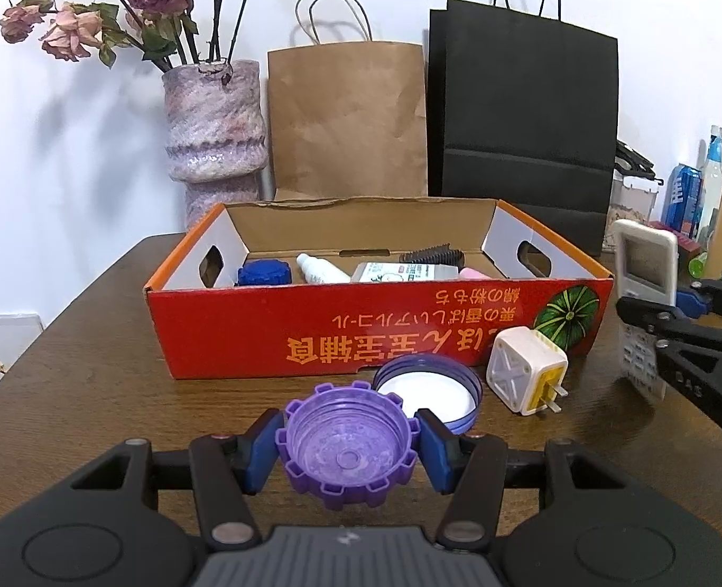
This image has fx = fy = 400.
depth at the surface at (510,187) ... 46.1 cm.
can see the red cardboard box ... Y.
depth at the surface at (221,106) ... 39.7 cm.
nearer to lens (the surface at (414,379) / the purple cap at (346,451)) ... The purple cap at (346,451).
